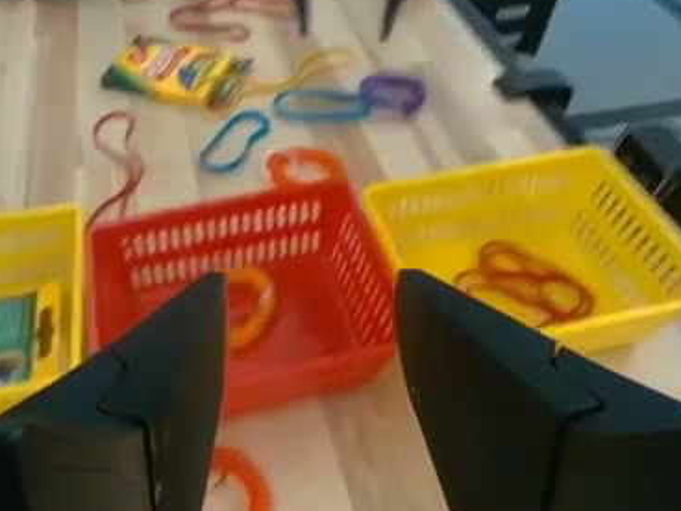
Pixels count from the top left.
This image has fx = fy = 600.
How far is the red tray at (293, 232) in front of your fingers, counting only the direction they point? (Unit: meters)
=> approx. 0.238 m
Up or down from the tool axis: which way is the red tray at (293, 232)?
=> down
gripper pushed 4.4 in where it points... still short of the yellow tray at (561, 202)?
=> yes
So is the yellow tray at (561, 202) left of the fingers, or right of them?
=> right
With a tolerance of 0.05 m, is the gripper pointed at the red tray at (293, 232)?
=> no
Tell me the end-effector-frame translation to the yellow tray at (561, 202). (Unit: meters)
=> 0.178 m to the right, then 0.080 m down, then 0.257 m forward
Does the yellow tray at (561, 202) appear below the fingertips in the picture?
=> no
